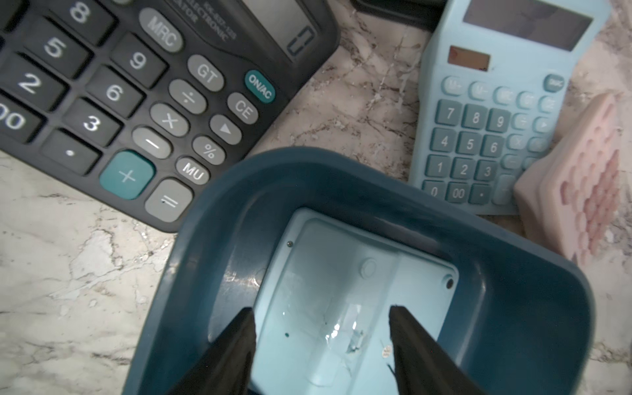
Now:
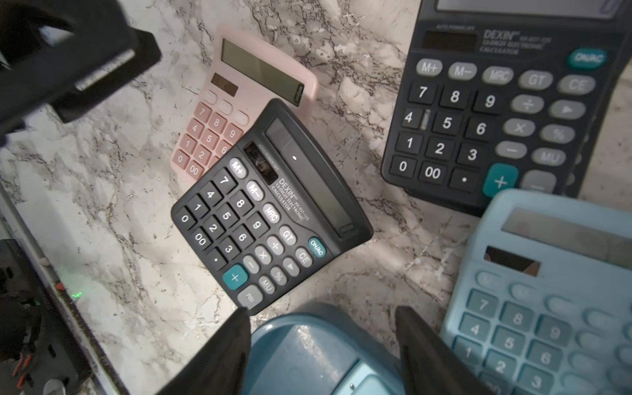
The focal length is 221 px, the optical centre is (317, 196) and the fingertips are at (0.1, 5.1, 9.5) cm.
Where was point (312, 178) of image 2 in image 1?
out of view
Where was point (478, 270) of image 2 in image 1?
[444, 76]
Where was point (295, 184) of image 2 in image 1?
out of view
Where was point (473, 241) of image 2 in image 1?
[436, 44]
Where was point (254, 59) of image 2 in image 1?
out of view
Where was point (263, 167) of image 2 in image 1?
out of view
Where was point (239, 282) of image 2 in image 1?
[139, 182]
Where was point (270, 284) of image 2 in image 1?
[199, 168]
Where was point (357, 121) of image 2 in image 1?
out of view
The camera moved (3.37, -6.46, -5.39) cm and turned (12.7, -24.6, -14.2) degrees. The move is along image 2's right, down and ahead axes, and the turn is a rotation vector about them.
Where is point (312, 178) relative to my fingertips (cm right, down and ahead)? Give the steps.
In image 1: out of view, so can't triangulate
Depth ≈ 16.4 cm
Right of the camera = (x - centre x) * depth / focal length = (312 - 317) * 16.4 / 221 = -0.4 cm
Down from the camera = (y - centre y) * depth / focal length = (178 - 196) * 16.4 / 221 = -1.3 cm
From the fingertips = (right, down, depth) - fingertips = (-0.4, -1.3, 16.4) - (0.1, 5.1, 9.5) = (-0.5, -6.4, 6.9) cm
If I closed now, would that point be between the fingertips? no
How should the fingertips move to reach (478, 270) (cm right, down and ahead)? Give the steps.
In image 1: (444, 76)
Lens distortion: small
With the camera's turn undone = (444, 76) rotated by (-12.7, 24.6, 14.2) degrees = (635, 153)
Shift in x = 635 - 478 = 157 px
Pixels from centre = 635 - 317 = 318 px
Depth = (focal length * move right - pixels from centre * move ahead) / shift = (221 * 3.37 - 318 * (-5.39)) / 157 = (744.77 - (-1714.02)) / 157 = 2458.79 / 157 = 15.7 cm
Right of the camera ≈ 11.4 cm
Down from the camera ≈ 4.9 cm
From the fingertips = (right, down, depth) - fingertips = (11.4, 4.9, 15.7) - (0.1, 5.1, 9.5) = (11.3, -0.2, 6.2) cm
If I closed now, would that point be between the fingertips? no
